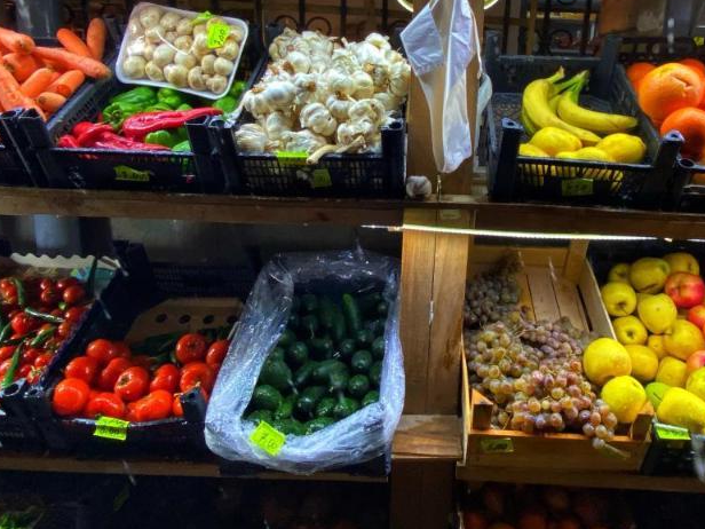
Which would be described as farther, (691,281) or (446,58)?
(691,281)

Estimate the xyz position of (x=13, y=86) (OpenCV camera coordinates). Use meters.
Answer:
(-0.94, -0.52, 1.78)

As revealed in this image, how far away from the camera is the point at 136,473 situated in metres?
1.89

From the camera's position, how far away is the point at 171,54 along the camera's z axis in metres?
1.80

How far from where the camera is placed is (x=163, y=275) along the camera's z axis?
7.87 ft

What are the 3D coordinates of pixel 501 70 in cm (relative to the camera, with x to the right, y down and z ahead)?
(47, -60, 175)

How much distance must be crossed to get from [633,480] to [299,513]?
3.42 ft

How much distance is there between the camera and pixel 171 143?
1.65 m

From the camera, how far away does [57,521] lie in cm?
208

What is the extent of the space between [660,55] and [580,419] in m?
1.13

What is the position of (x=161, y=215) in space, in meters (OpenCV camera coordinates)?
(-0.48, -0.14, 1.62)

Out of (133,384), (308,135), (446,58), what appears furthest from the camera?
(133,384)

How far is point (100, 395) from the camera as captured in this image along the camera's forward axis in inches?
73.7

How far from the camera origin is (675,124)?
52.9 inches

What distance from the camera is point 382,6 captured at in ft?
6.74

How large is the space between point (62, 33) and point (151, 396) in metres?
1.15

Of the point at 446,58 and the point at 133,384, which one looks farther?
the point at 133,384

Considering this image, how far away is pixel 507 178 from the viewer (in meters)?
1.39

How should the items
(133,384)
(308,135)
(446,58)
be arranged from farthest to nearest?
(133,384)
(308,135)
(446,58)

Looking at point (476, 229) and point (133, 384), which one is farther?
point (133, 384)

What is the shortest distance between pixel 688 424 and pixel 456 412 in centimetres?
61

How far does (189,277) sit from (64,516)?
0.82 m

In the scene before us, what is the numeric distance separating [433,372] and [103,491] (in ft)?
3.95
